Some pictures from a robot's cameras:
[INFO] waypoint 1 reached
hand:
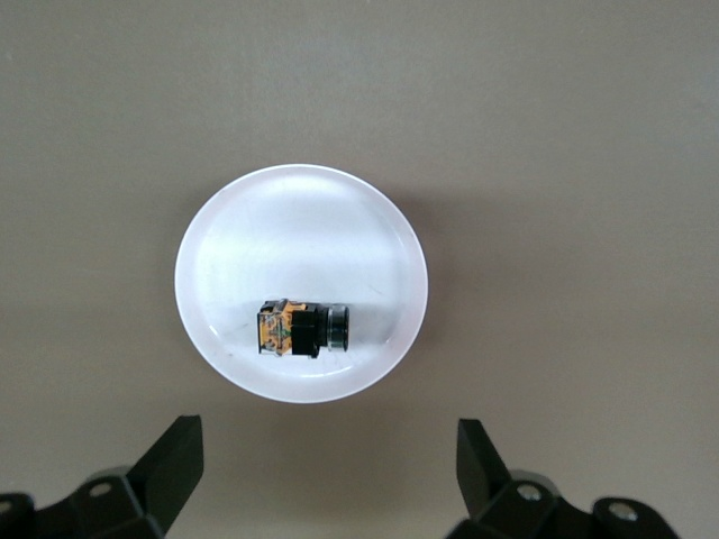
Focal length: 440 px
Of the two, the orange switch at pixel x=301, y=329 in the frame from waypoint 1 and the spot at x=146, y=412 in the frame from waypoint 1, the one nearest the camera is the orange switch at pixel x=301, y=329 in the frame from waypoint 1.
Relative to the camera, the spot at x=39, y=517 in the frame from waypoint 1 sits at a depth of 10.3 cm.
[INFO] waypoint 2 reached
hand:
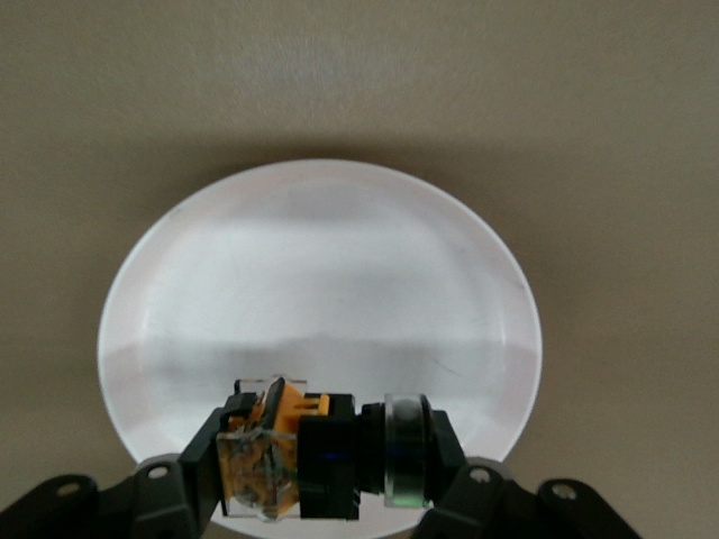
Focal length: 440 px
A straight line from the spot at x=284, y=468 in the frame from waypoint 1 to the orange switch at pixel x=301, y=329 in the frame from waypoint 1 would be 15.1 cm long.
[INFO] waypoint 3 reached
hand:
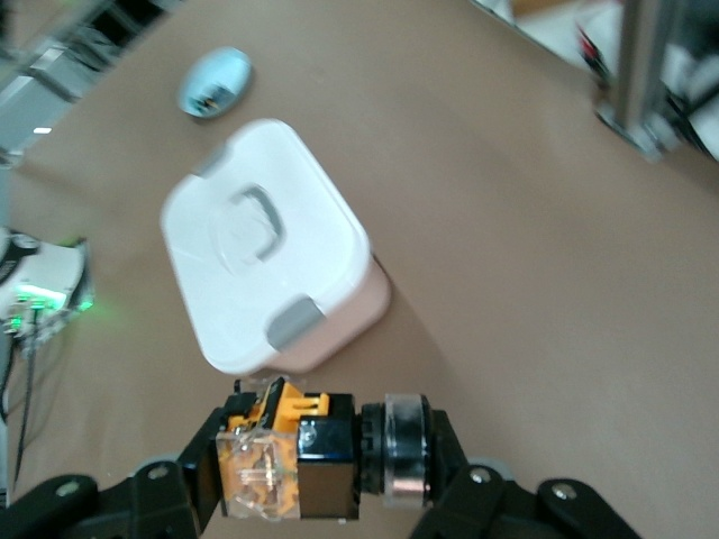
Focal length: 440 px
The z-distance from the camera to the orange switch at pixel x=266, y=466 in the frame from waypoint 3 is 12.8 cm.
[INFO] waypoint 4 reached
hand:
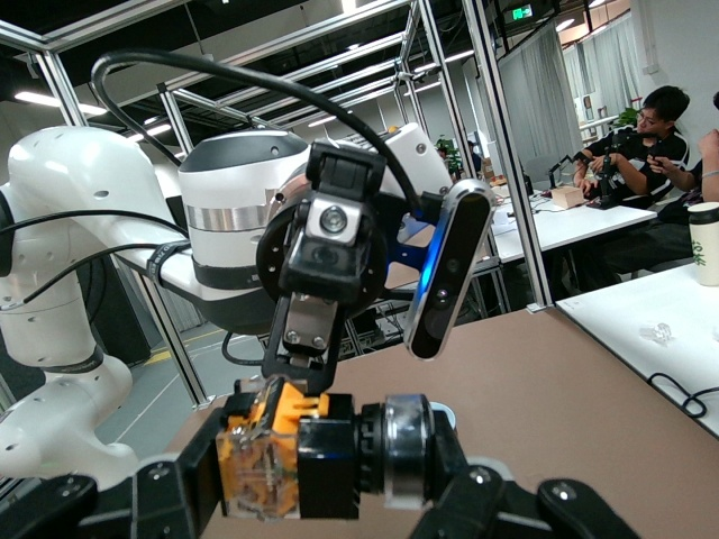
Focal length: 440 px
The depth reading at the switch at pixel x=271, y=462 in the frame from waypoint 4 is 12.8 cm.
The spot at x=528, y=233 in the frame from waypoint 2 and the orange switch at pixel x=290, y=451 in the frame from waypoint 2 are 13.2 cm apart.
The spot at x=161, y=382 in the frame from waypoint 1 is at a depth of 35.7 cm.
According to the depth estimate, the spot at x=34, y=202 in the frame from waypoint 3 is 116.6 cm from the camera.
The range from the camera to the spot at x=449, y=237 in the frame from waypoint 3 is 60.7 cm.
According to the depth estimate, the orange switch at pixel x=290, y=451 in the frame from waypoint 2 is 12.7 cm from the camera.
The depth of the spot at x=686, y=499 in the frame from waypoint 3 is 40.0 cm.
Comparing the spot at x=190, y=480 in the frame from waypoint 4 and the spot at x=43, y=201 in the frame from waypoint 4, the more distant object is the spot at x=43, y=201 in the frame from waypoint 4.
